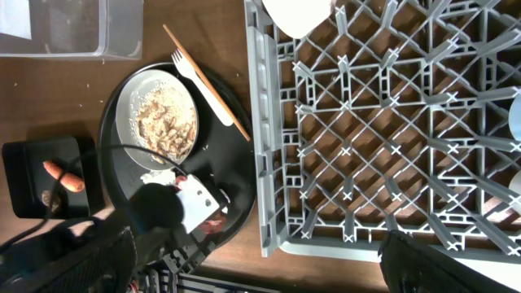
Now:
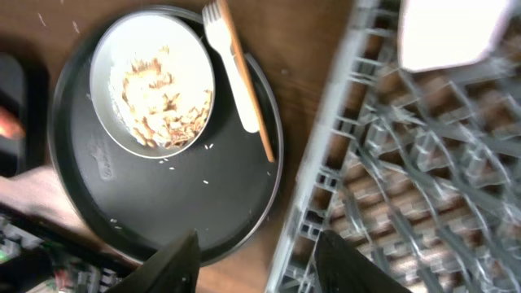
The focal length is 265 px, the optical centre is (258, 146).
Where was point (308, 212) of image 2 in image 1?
[286, 167]
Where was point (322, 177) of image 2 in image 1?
[286, 136]
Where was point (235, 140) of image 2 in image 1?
[221, 136]
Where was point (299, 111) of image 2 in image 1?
hidden
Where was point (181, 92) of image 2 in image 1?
[175, 115]
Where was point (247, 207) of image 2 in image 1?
[246, 183]
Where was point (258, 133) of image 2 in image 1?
[234, 124]
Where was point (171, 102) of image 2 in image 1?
[170, 125]
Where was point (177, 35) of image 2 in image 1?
[161, 79]
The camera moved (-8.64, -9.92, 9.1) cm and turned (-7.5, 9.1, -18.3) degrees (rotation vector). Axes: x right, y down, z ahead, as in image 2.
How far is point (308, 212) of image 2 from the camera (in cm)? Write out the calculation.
In image 1: (286, 167)
Lens distortion: small
With the camera's turn undone = (286, 167) rotated by (7.5, -9.1, 18.3) degrees = (242, 134)
Shift in y = 134 - 212 = -78 px
Pixels from centre = 134 - 146 = -12 px
Depth = (focal length * move down - pixels from centre * move ahead) / shift = (265 * (-9.92) - (-12) * 9.1) / (-78) = (-2628.8 - (-109.2)) / (-78) = -2519.6 / (-78) = 32.3 cm
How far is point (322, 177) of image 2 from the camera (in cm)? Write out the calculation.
In image 1: (286, 136)
Lens distortion: small
With the camera's turn undone = (286, 136) rotated by (7.5, -9.1, 18.3) degrees = (252, 104)
Shift in y = 104 - 177 = -73 px
Pixels from centre = 104 - 146 = -42 px
Depth = (focal length * move down - pixels from centre * move ahead) / shift = (265 * (-9.92) - (-42) * 9.1) / (-73) = (-2628.8 - (-382.2)) / (-73) = -2246.6 / (-73) = 30.8 cm
